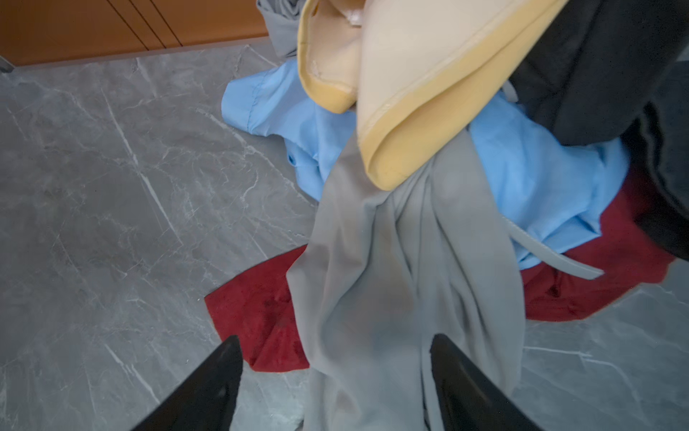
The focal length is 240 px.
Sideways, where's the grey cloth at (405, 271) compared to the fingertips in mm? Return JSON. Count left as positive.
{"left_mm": -49}
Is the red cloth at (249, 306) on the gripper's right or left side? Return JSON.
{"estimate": "left"}
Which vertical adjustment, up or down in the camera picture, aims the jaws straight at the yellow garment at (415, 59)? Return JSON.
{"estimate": "up"}
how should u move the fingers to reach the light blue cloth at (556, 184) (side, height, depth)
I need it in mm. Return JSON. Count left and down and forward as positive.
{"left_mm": -154, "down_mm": -26, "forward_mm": 93}
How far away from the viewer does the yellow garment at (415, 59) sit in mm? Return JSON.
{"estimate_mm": 150}
